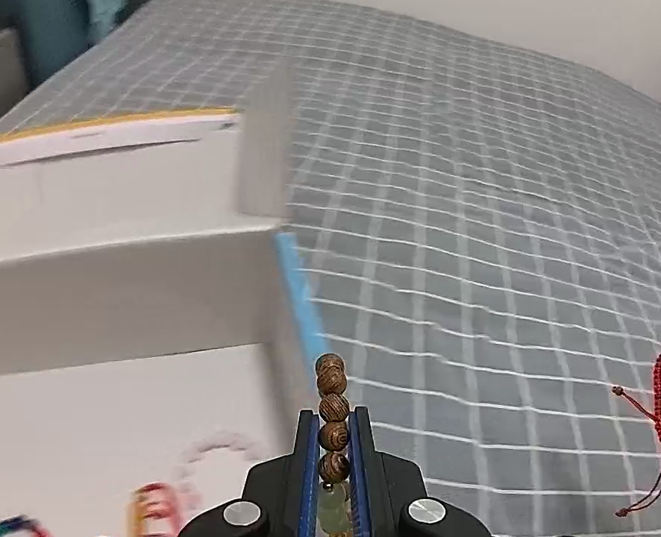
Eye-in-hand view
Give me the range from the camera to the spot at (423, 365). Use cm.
36.5 centimetres
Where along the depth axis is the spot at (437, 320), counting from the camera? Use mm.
404 millimetres
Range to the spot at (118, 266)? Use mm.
260 millimetres
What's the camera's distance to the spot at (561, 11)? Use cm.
92.3 centimetres
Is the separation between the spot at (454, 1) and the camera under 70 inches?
Yes
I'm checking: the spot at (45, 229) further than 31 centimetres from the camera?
Yes
